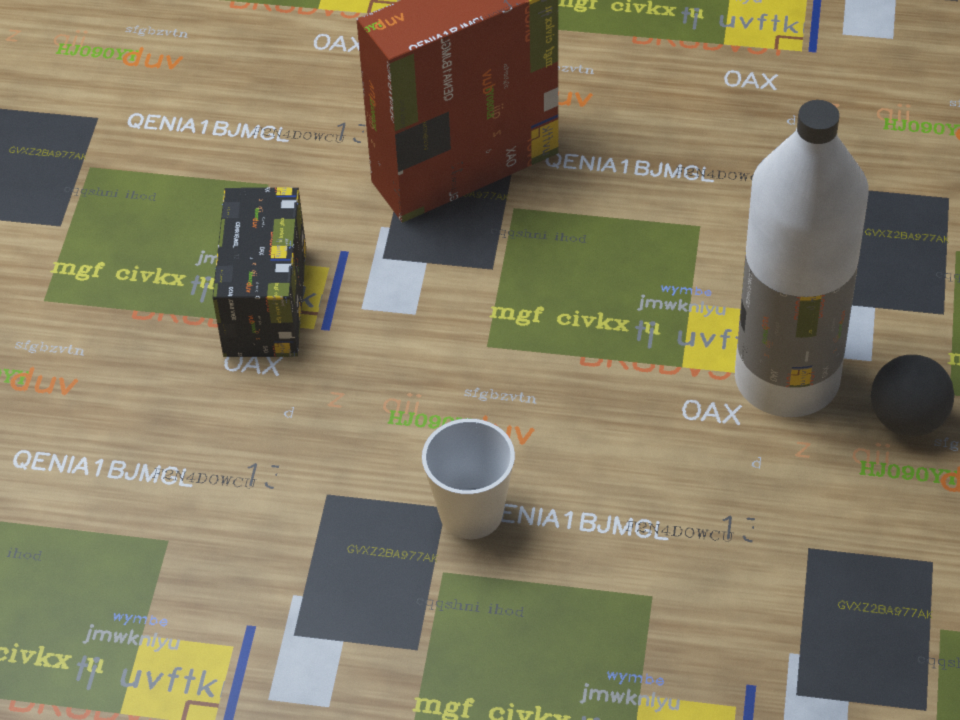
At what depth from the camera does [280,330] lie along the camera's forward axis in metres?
1.990

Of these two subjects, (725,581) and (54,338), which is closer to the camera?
(725,581)

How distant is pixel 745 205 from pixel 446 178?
26.6cm

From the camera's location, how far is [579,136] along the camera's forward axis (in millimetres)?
2168

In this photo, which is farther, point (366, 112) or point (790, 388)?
point (366, 112)

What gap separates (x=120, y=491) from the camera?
6.353 ft

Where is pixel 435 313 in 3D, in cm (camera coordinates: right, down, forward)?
(-3.8, -4.0, 204.3)

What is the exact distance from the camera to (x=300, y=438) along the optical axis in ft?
6.446

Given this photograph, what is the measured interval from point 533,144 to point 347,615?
49.8 centimetres

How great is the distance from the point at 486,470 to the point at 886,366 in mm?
334

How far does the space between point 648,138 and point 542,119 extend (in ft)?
0.371

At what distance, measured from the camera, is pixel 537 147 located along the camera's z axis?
2.132 meters

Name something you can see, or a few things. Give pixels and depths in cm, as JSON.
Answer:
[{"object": "ball", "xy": [912, 395], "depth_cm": 190.0}, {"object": "bottle", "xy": [800, 268], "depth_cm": 181.7}]

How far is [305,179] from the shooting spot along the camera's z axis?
214.4 centimetres

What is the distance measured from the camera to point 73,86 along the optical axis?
222.5 cm

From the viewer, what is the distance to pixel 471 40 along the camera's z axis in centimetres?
198.6

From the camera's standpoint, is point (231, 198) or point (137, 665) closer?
point (137, 665)

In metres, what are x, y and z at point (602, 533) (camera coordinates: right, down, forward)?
(0.097, 0.138, 1.898)
